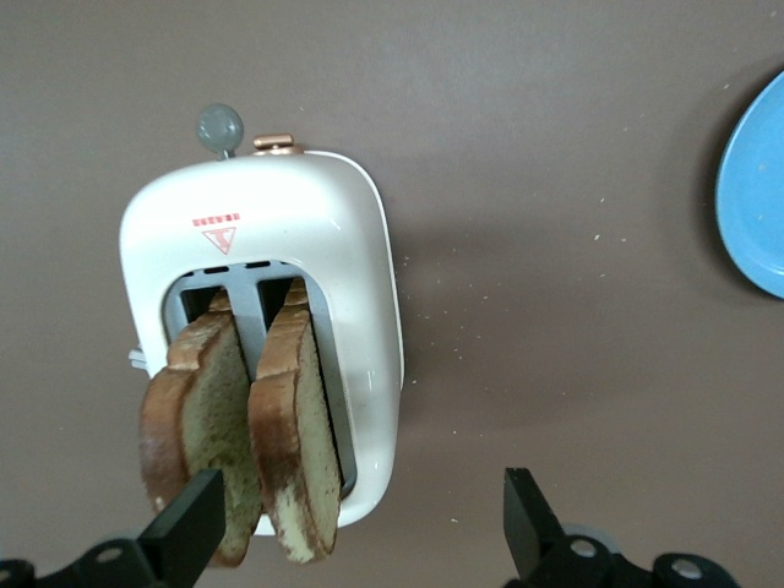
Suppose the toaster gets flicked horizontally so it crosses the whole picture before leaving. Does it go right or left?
right
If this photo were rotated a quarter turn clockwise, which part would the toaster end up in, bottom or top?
top
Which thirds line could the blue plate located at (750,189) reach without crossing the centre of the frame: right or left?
right
